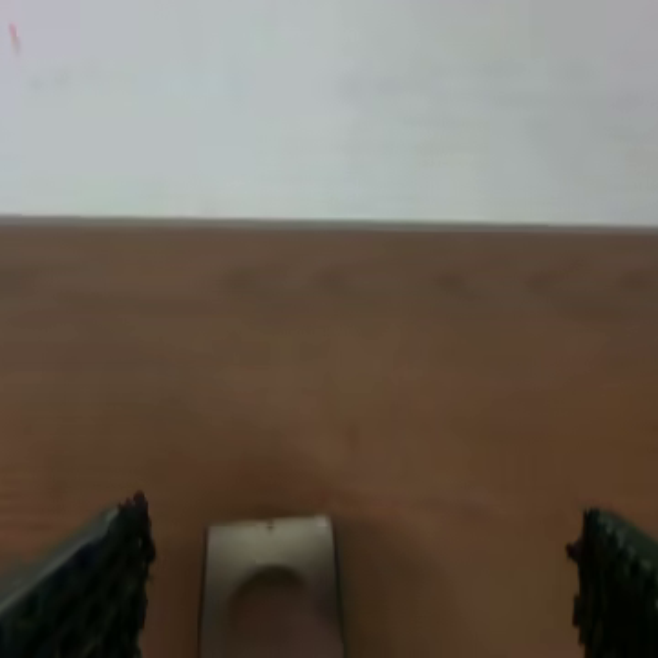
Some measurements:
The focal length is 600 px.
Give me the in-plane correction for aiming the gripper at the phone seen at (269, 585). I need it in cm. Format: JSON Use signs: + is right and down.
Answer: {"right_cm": -6, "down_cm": 21}
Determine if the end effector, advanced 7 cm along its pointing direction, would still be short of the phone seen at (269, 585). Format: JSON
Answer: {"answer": true}
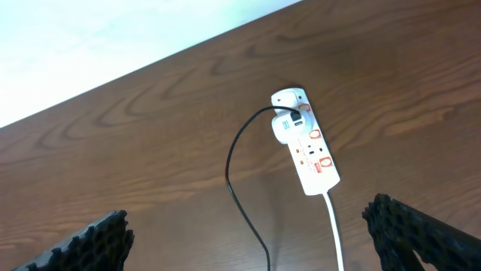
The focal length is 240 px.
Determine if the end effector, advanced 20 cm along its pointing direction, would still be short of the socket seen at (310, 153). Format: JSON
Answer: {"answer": true}
